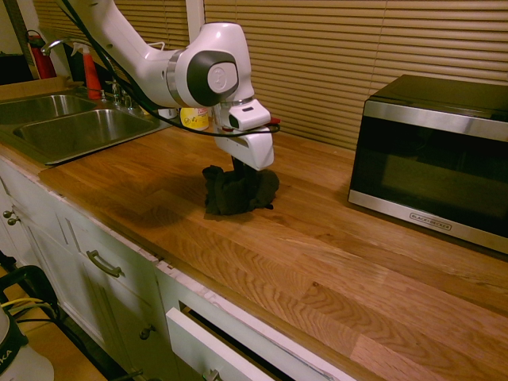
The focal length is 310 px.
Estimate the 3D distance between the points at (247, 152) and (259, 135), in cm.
4.8
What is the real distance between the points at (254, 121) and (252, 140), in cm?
3.3
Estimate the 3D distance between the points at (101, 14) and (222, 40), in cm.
17.9
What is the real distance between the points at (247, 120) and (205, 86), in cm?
9.7
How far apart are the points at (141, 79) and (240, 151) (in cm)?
21.6
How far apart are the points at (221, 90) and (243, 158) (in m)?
0.15
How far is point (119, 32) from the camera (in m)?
0.48
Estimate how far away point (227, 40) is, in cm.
52.2
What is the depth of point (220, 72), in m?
0.49
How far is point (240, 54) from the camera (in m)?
0.54
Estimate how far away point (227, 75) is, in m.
0.51
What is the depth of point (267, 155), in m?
0.57
